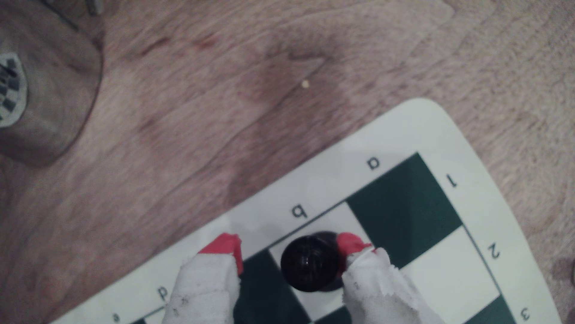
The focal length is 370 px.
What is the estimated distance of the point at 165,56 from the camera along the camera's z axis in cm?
18.8

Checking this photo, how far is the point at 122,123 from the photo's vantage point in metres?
0.182

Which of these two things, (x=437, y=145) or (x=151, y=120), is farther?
(x=151, y=120)

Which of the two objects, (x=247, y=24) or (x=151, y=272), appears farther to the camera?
(x=247, y=24)

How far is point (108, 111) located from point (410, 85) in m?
0.164

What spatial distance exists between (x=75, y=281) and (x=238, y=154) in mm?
125

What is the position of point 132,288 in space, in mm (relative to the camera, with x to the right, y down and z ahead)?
(-84, 59, 157)

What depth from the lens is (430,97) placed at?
157 millimetres

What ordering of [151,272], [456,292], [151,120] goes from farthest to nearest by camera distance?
[151,120] → [151,272] → [456,292]

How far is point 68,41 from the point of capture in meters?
0.155

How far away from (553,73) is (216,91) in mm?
182

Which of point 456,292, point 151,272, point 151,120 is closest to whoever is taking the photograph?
point 456,292

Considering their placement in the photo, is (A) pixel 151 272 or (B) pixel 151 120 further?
(B) pixel 151 120

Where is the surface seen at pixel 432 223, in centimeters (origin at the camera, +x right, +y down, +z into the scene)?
(5.4, 2.2, 14.3)

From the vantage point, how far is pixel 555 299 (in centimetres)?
12.3

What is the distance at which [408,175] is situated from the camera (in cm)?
15.0

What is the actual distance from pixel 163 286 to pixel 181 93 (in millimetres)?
97

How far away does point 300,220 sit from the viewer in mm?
153

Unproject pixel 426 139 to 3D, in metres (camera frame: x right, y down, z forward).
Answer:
(0.053, -0.013, 0.152)

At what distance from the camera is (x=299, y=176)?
0.515 feet

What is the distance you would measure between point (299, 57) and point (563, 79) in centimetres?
14.8

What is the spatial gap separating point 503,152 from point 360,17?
97 mm

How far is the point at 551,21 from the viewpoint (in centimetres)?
15.6
